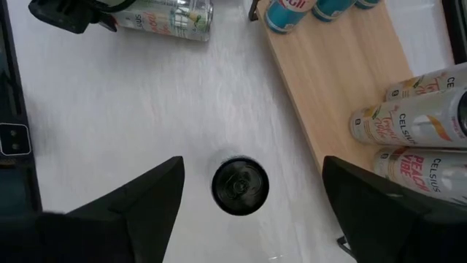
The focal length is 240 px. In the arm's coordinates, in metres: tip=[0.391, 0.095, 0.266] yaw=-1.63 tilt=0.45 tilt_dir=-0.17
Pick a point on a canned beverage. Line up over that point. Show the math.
Canned beverage: pixel (179, 18)
Going straight down, the gripper lands at: (237, 161)
Offset right in the picture ~ -0.075 m
Offset up in the picture ~ 0.193 m
Picture right, in the arm's axes = (cos(yaw), sin(yaw)) = (cos(-1.63), sin(-1.63)) = (-0.059, -0.998)
Picture up, in the arm's axes = (-sin(yaw), cos(yaw)) = (0.998, -0.059)
Move = offset right * picture right + offset up * picture up = -0.075 * (-0.059, -0.998) + 0.193 * (0.998, -0.059) = (0.197, 0.063) m
Goal = tip + move = (0.391, 0.095) + (0.197, 0.063) = (0.588, 0.158) m
Length of the move = sqrt(0.197**2 + 0.063**2) = 0.207 m
Lined up before moving (within 0.02 m)? 0.207 >= 0.02, so no
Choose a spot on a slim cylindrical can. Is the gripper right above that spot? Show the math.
Slim cylindrical can: pixel (428, 171)
Going straight down, the gripper lands at: (237, 161)
Offset right in the picture ~ 0.227 m
Offset up in the picture ~ -0.015 m
Picture right, in the arm's axes = (cos(yaw), sin(yaw)) = (cos(-1.63), sin(-1.63)) = (-0.059, -0.998)
Picture up, in the arm's axes = (-sin(yaw), cos(yaw)) = (0.998, -0.059)
Move = offset right * picture right + offset up * picture up = 0.227 * (-0.059, -0.998) + (-0.015) * (0.998, -0.059) = (-0.028, -0.226) m
Goal = tip + move = (0.391, 0.095) + (-0.028, -0.226) = (0.363, -0.131) m
Length of the move = sqrt((-0.028)**2 + (-0.226)**2) = 0.228 m
Lined up (within 0.02 m)? 0.228 >= 0.02, so no
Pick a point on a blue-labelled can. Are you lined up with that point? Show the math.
Blue-labelled can: pixel (286, 12)
Going straight down, the gripper lands at: (237, 161)
Offset right in the picture ~ 0.064 m
Offset up in the picture ~ 0.179 m
Picture right, in the arm's axes = (cos(yaw), sin(yaw)) = (cos(-1.63), sin(-1.63)) = (-0.059, -0.998)
Picture up, in the arm's axes = (-sin(yaw), cos(yaw)) = (0.998, -0.059)
Move = offset right * picture right + offset up * picture up = 0.064 * (-0.059, -0.998) + 0.179 * (0.998, -0.059) = (0.175, -0.074) m
Goal = tip + move = (0.391, 0.095) + (0.175, -0.074) = (0.566, 0.021) m
Length of the move = sqrt(0.175**2 + (-0.074)**2) = 0.190 m
Lined up (within 0.02 m)? 0.190 >= 0.02, so no
